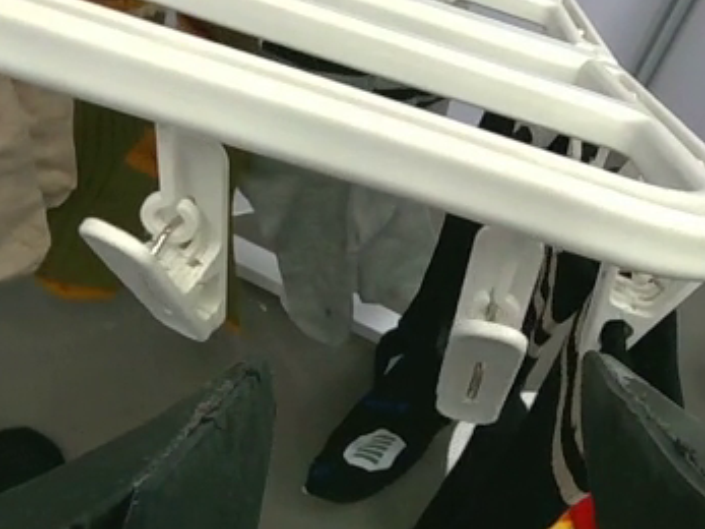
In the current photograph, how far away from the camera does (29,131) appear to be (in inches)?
19.54

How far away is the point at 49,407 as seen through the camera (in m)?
0.657

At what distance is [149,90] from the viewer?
138 mm

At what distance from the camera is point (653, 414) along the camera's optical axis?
4.15 inches

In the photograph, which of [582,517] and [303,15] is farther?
[582,517]

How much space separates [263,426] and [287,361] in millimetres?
589

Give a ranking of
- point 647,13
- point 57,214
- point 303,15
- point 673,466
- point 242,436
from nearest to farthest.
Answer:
point 673,466, point 242,436, point 303,15, point 57,214, point 647,13

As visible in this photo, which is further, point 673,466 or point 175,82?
point 175,82

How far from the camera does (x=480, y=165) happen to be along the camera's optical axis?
145 millimetres

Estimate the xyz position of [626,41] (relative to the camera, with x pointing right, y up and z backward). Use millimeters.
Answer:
(345, 280, -973)

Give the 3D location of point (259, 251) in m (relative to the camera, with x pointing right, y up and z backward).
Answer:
(-0.089, 0.013, -0.783)

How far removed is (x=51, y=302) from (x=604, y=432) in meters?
0.671

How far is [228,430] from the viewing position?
12.0 cm

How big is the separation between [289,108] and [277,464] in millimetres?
556

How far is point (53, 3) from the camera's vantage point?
137mm

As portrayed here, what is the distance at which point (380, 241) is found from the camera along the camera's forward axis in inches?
25.14

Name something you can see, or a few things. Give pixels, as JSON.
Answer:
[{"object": "clip", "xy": [482, 361]}]

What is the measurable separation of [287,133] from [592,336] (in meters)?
0.136
